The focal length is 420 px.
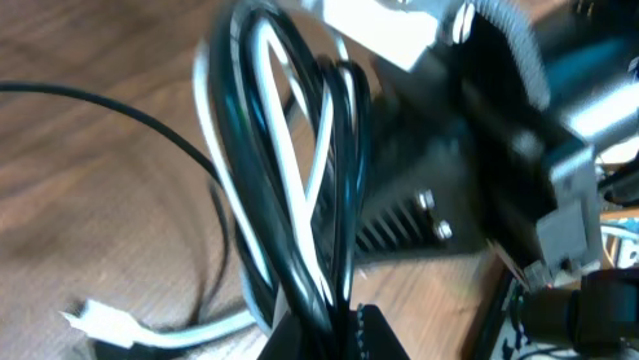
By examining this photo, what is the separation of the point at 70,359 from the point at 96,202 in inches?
3.64

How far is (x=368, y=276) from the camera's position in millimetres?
385

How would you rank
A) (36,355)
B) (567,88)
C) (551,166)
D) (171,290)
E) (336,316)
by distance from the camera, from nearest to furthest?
(336,316) < (551,166) < (567,88) < (36,355) < (171,290)

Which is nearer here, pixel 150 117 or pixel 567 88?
pixel 567 88

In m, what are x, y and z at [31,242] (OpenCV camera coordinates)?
(-0.165, 0.036, 0.246)

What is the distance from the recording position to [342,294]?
3.60 inches

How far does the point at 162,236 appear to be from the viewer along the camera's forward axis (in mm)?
288

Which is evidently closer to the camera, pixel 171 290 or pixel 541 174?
pixel 541 174

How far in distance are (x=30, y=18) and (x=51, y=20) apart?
0.011 meters

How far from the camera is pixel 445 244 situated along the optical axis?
0.155 metres

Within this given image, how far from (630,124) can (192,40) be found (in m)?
0.288

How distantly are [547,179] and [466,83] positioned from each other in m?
0.040

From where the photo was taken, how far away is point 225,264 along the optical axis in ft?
1.018

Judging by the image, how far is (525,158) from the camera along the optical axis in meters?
0.113

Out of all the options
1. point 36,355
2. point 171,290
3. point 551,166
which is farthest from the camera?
point 171,290

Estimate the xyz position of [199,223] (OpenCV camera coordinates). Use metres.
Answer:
(-0.085, 0.031, 0.304)

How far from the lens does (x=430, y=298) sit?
43.1 centimetres

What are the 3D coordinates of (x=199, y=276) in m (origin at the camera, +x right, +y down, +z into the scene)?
(-0.084, 0.068, 0.298)

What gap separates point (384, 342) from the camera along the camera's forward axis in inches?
2.89

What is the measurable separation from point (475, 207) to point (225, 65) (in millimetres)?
99

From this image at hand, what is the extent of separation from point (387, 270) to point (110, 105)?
271 mm

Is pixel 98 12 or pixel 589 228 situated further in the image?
pixel 98 12

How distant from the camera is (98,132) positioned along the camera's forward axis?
27.5 centimetres
